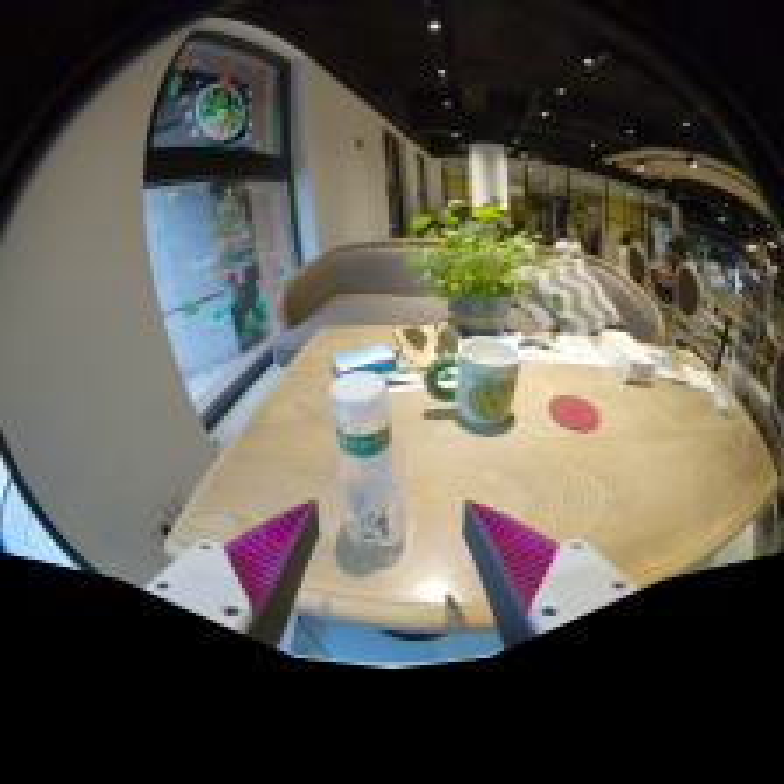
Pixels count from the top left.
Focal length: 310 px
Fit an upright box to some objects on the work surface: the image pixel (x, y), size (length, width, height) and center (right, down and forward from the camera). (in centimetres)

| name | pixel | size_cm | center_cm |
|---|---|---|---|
| clear plastic bottle | [365, 460] | [5.1, 4.6, 16.0] | [-1.5, 6.9, 23.4] |

